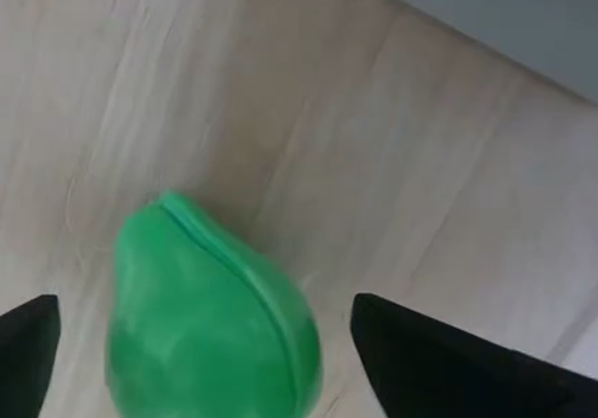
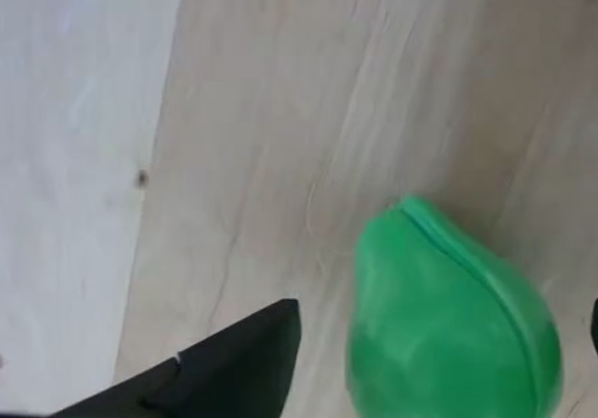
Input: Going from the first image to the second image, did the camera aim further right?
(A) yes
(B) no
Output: B
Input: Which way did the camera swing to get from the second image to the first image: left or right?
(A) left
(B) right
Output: B
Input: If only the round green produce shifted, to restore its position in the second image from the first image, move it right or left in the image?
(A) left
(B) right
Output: B
